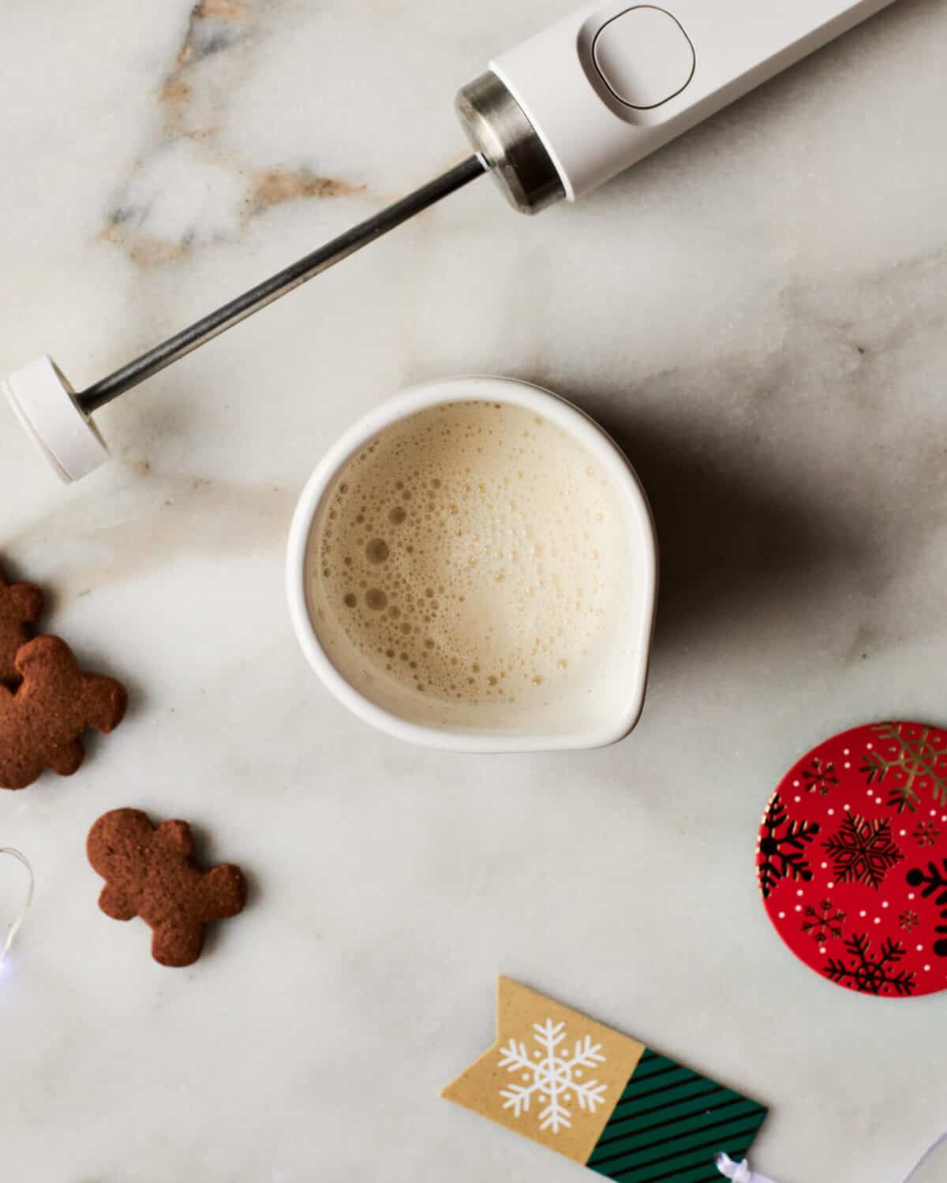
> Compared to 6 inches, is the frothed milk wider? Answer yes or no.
No
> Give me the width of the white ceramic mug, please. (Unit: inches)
~3.4 inches
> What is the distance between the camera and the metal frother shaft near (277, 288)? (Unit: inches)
~14.6 inches
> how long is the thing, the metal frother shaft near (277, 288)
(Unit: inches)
~4.2 inches
